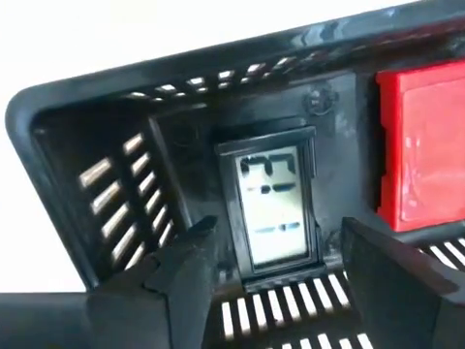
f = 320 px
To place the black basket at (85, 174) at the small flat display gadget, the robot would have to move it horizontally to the right in the image.
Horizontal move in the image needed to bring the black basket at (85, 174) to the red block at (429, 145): right.
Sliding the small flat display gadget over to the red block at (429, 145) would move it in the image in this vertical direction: up.
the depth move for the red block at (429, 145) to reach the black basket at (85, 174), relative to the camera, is closer
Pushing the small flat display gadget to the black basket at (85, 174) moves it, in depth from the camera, closer
